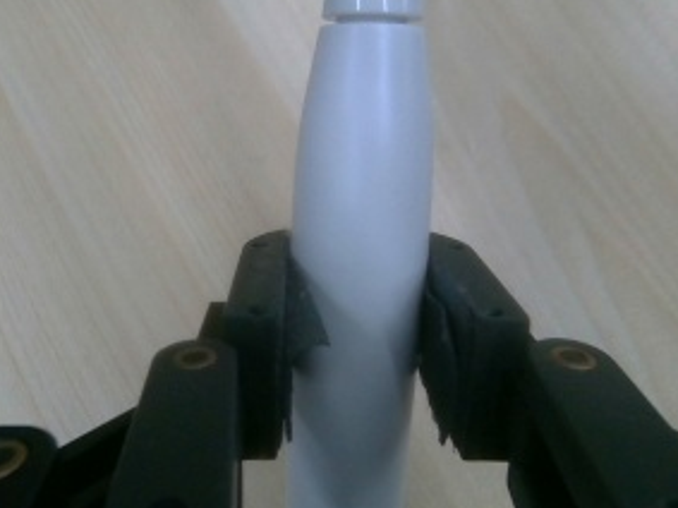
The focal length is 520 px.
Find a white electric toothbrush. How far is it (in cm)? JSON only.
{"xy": [362, 188], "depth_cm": 8.2}
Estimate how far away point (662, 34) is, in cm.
18.3
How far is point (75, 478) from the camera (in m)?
0.06
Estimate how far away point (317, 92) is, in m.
0.08
